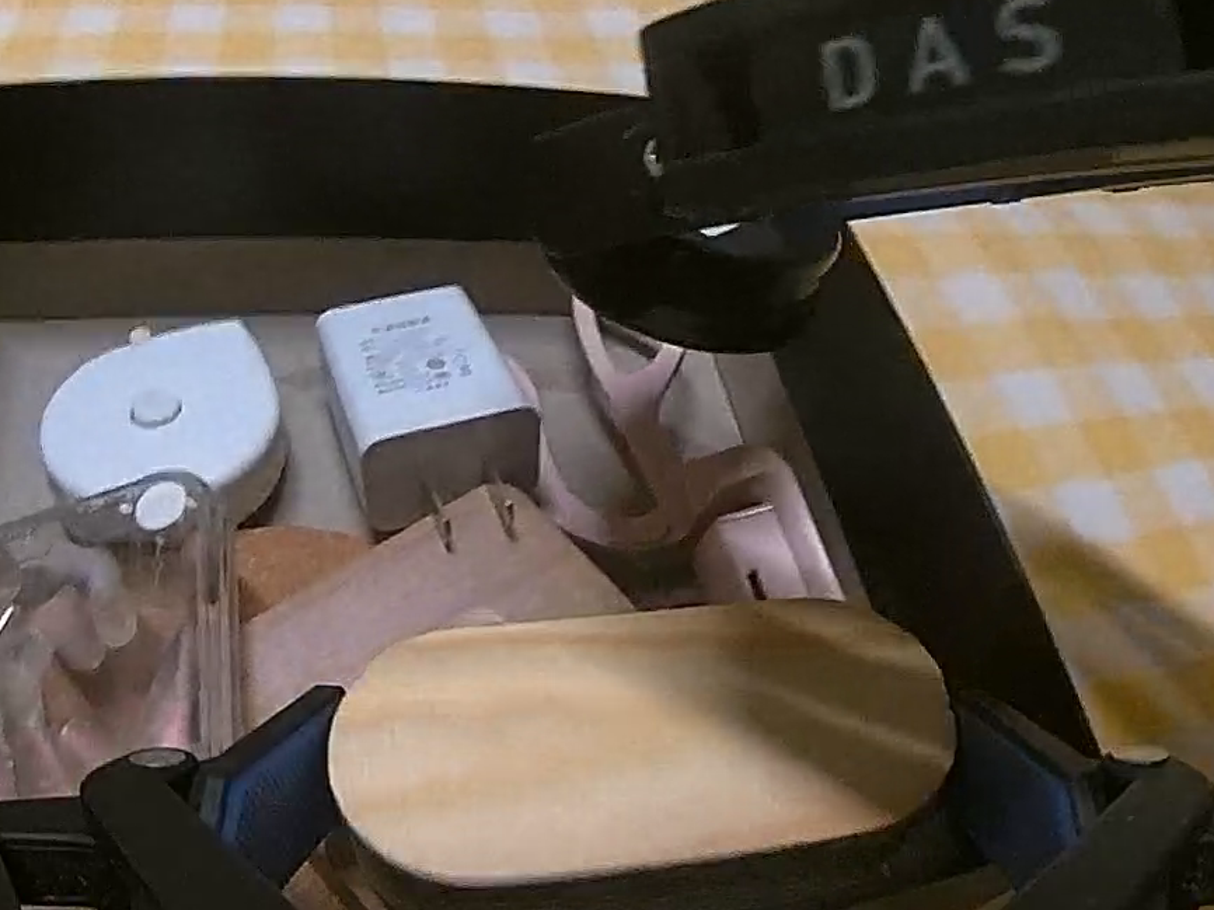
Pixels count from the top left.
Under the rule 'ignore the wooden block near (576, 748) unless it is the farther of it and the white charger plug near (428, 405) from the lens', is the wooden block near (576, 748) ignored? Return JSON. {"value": "yes"}
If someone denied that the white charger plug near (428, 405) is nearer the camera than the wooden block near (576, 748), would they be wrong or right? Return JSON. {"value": "right"}
